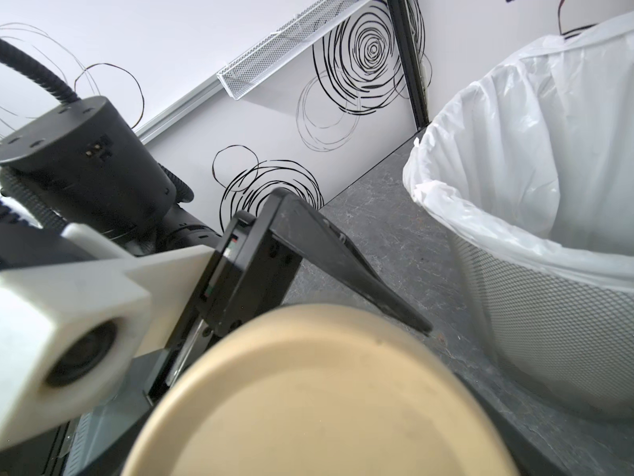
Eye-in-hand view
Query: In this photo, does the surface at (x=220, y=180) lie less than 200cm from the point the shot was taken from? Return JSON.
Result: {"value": true}
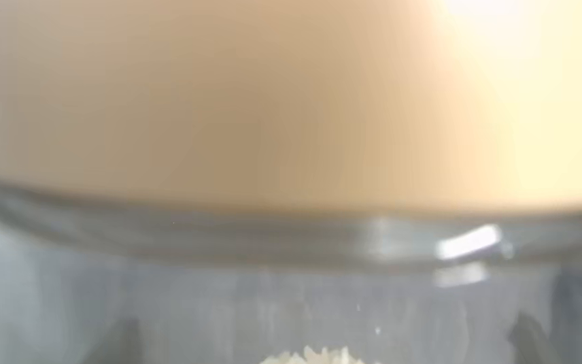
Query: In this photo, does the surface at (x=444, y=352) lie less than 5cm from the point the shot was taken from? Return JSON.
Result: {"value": false}
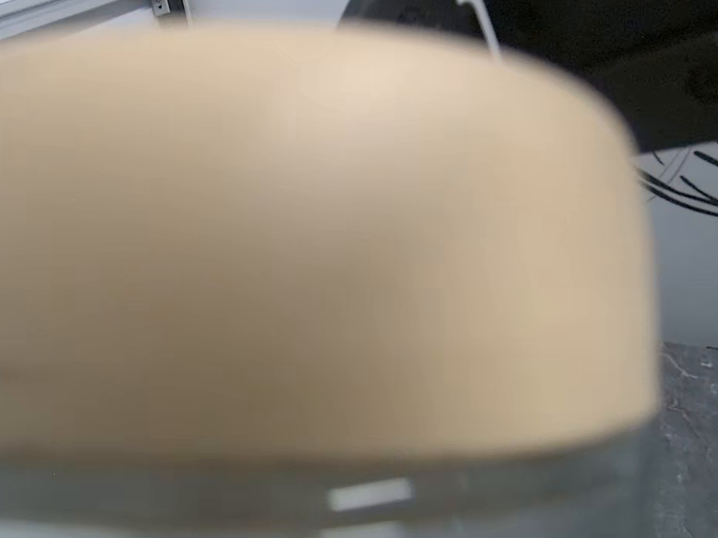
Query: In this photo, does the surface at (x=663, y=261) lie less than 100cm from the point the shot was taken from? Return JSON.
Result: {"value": true}
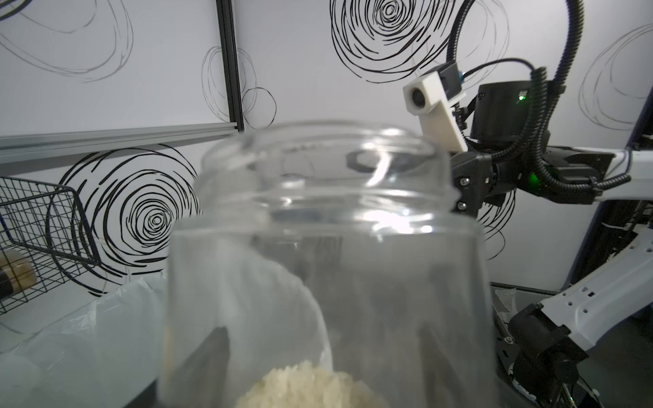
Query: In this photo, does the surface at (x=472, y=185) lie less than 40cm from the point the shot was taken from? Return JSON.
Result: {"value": true}
